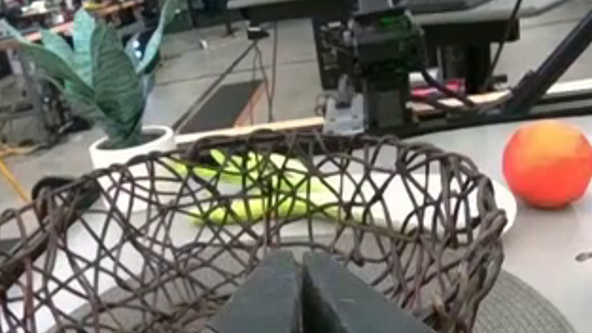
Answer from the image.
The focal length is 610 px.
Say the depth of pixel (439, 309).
around 249 mm
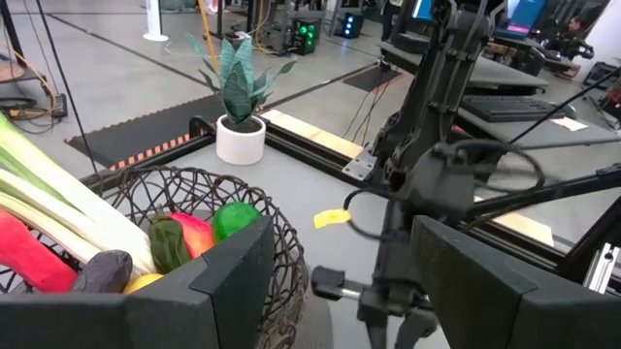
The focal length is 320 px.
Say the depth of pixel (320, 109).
around 3323 mm
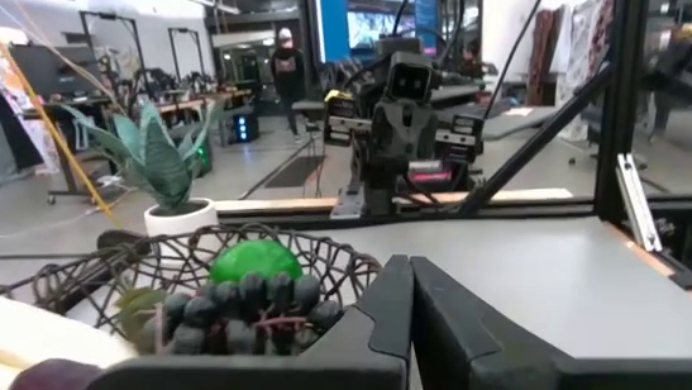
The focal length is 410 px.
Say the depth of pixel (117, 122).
around 641 mm
